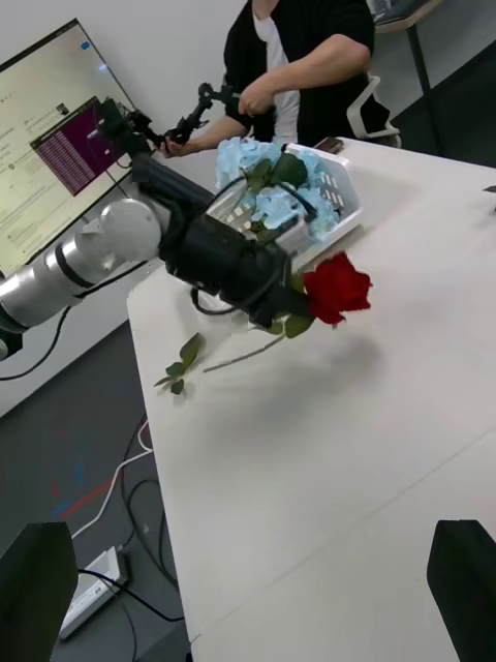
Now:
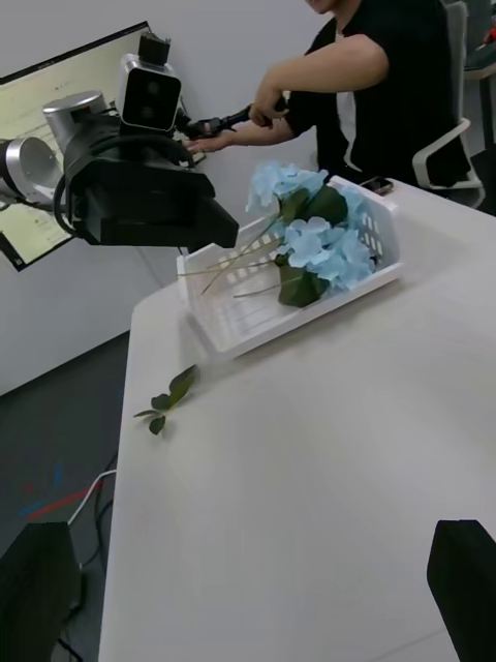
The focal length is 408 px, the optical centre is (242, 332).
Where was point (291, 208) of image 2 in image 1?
[258, 178]
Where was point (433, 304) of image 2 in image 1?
[393, 240]
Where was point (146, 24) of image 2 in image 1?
[76, 21]
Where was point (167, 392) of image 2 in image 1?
[179, 360]
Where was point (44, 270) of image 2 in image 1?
hidden
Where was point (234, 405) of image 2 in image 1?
[240, 357]
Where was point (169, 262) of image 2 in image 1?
hidden
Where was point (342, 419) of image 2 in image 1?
[333, 346]
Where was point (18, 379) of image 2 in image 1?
[18, 394]
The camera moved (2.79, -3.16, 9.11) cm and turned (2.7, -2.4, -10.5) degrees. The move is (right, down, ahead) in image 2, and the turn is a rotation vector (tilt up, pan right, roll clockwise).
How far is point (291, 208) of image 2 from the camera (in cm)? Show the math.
Match in image 1: (258, 178)
Lens distortion: small
Without the rotation = (258, 178) rotated by (-2.7, 2.4, 10.5) degrees = (300, 206)
Shift in x = 300 - 291 = 9 px, too small to triangulate
Depth by eye: about 68.4 cm
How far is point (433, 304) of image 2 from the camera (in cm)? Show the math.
Match in image 1: (393, 240)
Lens distortion: small
Without the rotation = (393, 240) rotated by (-2.7, 2.4, 10.5) degrees = (424, 289)
Shift in y = 289 - 304 = -15 px
Pixels from centre = 289 - 332 = -43 px
Depth = (focal length * move down - pixels from centre * move ahead) / shift = (408 * (-3.16) - (-43) * 9.11) / (-15) = (-1289.28 - (-391.73)) / (-15) = -897.55 / (-15) = 59.8 cm
